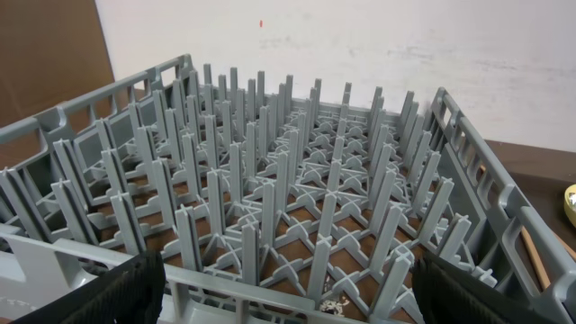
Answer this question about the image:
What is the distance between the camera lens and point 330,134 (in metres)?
0.514

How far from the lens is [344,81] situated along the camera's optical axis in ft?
1.856

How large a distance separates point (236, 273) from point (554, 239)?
0.251 meters

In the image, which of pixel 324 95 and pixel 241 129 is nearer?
pixel 241 129

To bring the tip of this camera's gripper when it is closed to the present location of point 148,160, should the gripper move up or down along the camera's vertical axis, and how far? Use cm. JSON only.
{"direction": "up", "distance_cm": 3.6}

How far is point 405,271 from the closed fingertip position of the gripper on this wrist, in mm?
130

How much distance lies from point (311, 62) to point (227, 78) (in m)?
0.176

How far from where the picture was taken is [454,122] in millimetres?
412

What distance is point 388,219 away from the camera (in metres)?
0.241

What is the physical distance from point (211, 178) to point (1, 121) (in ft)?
1.457

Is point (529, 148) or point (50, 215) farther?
point (529, 148)

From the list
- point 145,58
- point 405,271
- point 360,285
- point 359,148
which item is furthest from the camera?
point 145,58

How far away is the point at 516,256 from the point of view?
0.237 metres

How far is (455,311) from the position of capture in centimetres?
7.3

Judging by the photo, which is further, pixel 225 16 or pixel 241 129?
pixel 225 16

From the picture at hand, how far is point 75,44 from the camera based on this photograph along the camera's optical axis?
556 mm

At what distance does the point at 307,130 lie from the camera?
0.481 meters

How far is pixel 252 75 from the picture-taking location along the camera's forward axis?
0.593 meters

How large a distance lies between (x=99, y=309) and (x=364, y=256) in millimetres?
258

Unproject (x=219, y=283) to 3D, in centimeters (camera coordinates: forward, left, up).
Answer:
(16.0, 3.9, -6.7)

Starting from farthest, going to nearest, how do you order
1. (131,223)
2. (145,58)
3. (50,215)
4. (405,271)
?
1. (145,58)
2. (50,215)
3. (131,223)
4. (405,271)

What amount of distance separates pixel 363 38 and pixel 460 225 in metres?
0.401

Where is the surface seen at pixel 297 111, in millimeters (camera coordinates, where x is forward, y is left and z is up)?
(579, -14, 102)

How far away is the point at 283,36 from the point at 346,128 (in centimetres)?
20.8

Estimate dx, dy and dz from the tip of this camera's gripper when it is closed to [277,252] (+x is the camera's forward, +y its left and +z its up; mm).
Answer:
(200, 12, -57)

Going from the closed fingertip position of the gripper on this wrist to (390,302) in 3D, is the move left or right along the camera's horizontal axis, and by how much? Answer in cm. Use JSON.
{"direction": "right", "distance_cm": 7.3}

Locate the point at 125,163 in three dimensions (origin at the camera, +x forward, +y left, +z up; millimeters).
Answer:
(401, 227, -1)
